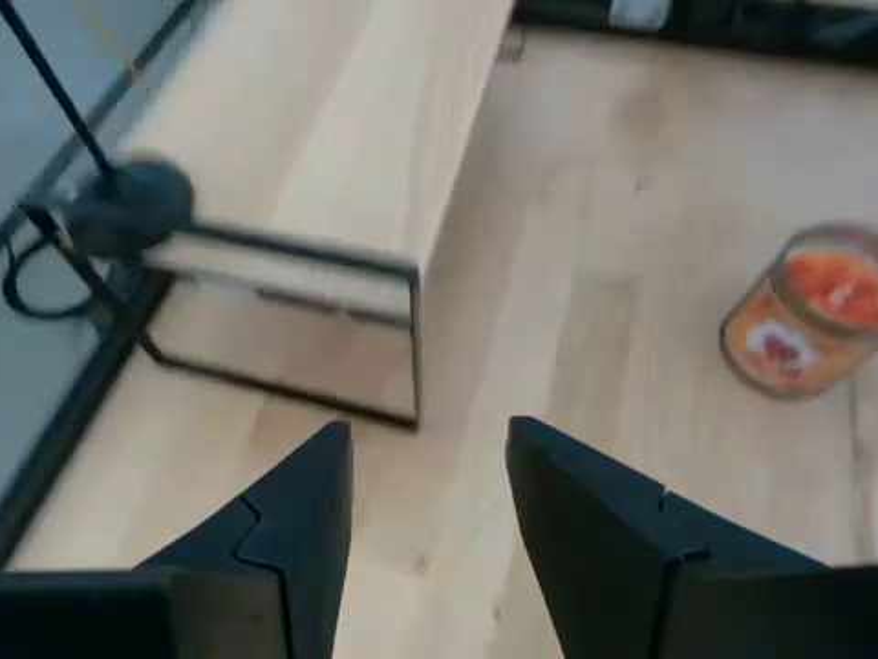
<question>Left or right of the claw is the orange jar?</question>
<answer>Right.</answer>
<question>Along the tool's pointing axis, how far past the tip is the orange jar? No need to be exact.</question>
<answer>That'd be 9 in.</answer>
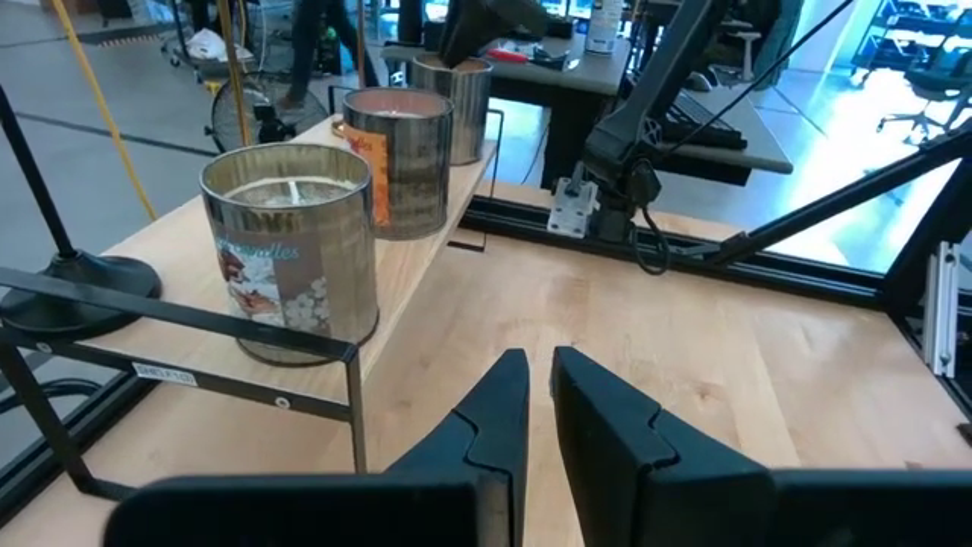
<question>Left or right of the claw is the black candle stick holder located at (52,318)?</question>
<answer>Left.</answer>
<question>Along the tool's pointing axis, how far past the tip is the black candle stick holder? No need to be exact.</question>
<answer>That'd be 5 in.</answer>
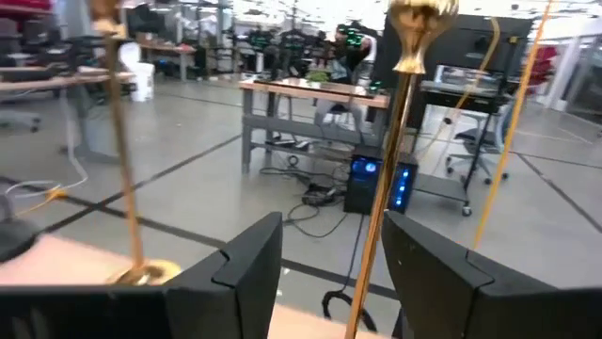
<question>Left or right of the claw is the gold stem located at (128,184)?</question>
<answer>Left.</answer>
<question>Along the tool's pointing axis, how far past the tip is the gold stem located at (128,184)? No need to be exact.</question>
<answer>That'd be 4 in.</answer>
